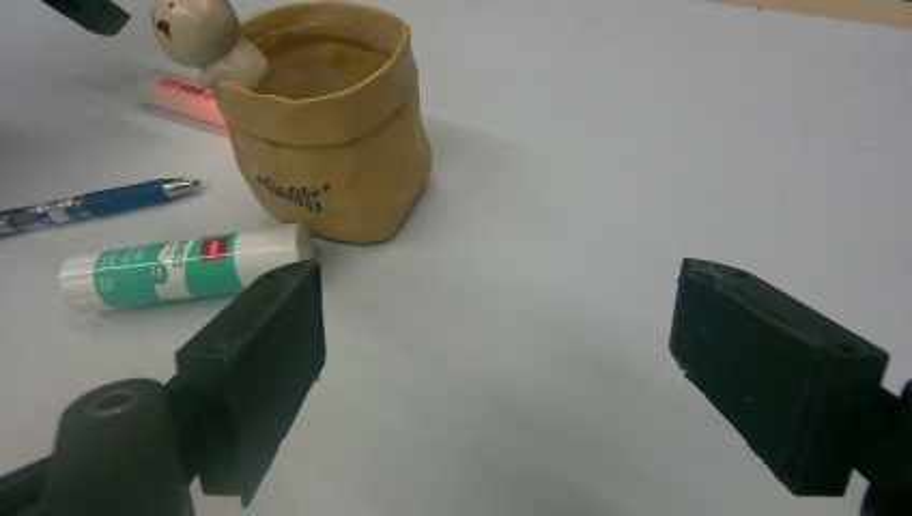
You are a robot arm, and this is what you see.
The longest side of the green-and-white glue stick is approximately 9.8 cm.
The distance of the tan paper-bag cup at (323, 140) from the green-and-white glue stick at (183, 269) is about 7.8 cm.
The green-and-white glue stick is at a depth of 18.2 cm.
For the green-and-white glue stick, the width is 2.2 cm.
